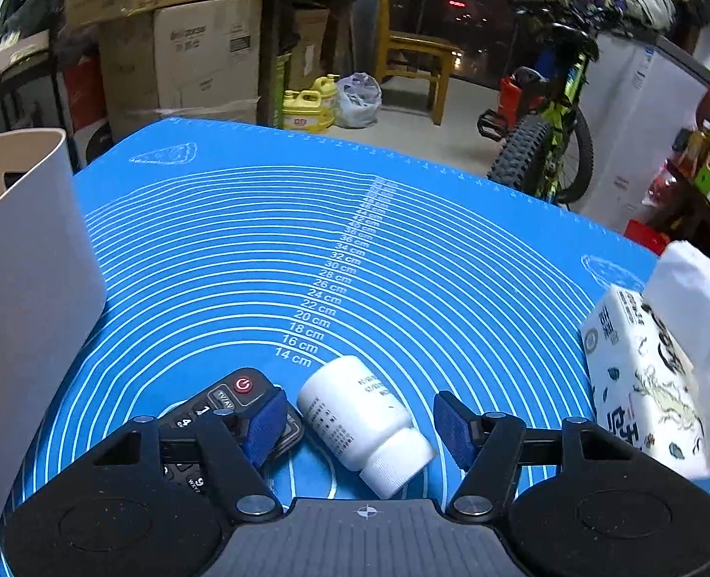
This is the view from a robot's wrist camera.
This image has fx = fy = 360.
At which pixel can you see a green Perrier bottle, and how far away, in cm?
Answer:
This photo doesn't show any green Perrier bottle.
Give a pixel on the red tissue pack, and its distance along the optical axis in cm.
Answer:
The camera can't see the red tissue pack from here.
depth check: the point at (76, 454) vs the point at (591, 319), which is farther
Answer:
The point at (591, 319) is deeper.
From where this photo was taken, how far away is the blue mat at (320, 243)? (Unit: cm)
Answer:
Its depth is about 27.3 cm.
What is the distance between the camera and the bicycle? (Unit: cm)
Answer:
Roughly 49.7 cm from the viewpoint.
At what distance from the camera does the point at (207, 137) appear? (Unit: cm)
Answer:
Its depth is about 39.6 cm.
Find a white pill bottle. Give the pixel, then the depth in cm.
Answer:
(364, 423), 14.2 cm
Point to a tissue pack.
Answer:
(665, 372)
